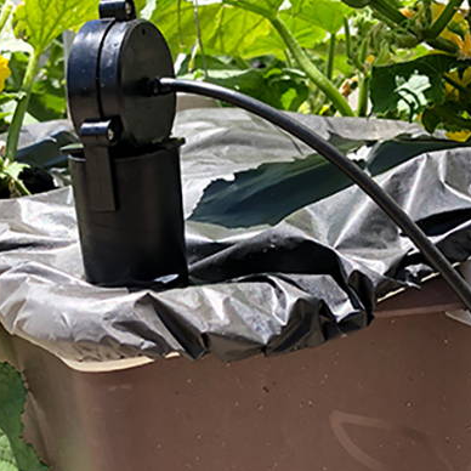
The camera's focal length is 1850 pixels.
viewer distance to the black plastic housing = 0.907 m
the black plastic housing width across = 0.065 m
